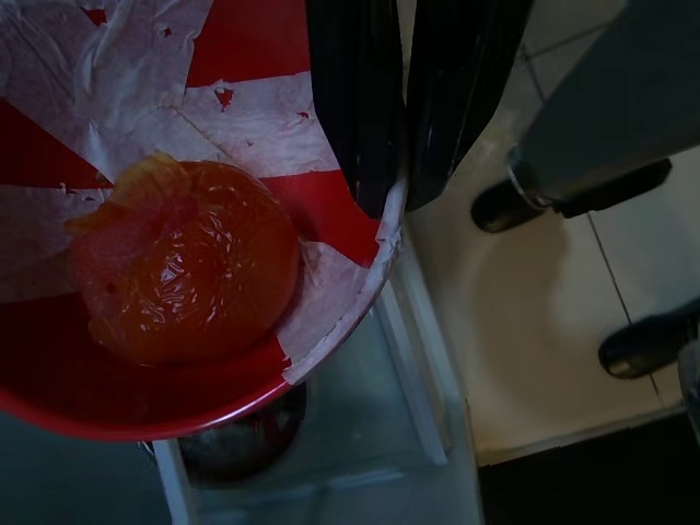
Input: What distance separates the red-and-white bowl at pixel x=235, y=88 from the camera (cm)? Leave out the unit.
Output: 15.1
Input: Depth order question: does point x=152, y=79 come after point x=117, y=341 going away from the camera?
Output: Yep.
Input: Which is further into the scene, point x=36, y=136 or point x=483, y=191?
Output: point x=483, y=191
